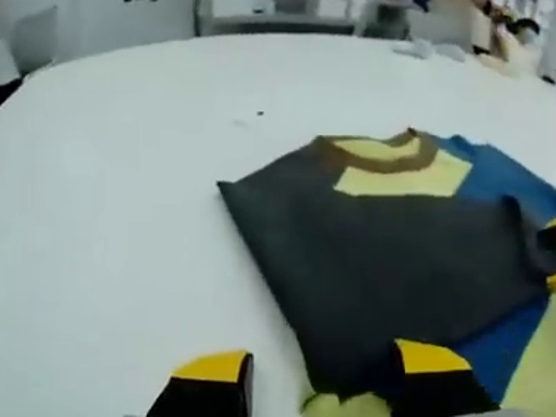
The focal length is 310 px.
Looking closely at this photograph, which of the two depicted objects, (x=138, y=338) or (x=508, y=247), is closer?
(x=138, y=338)

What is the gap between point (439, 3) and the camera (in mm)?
1069

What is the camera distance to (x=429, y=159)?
27.3cm

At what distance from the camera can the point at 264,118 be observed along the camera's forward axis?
1.082ft

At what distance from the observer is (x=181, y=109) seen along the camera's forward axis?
0.35 metres

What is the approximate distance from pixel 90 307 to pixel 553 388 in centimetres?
26.4

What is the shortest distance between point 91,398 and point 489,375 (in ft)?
0.63

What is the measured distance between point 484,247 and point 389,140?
0.16 metres

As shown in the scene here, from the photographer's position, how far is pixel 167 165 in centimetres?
25.3

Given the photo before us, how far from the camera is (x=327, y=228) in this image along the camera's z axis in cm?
19.4

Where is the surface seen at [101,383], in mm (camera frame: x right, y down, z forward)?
(-87, 82, 114)

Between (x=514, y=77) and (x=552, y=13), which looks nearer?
(x=514, y=77)

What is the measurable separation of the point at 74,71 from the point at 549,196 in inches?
34.16

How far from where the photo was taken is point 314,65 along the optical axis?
529mm

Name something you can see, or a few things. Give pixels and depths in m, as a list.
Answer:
- white table (106, 191): 0.223 m
- shirt (398, 248): 0.181 m

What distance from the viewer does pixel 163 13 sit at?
1908 mm

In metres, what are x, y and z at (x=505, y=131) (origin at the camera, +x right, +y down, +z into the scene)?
(0.343, -0.119, 0.373)

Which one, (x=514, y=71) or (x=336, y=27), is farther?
(x=336, y=27)
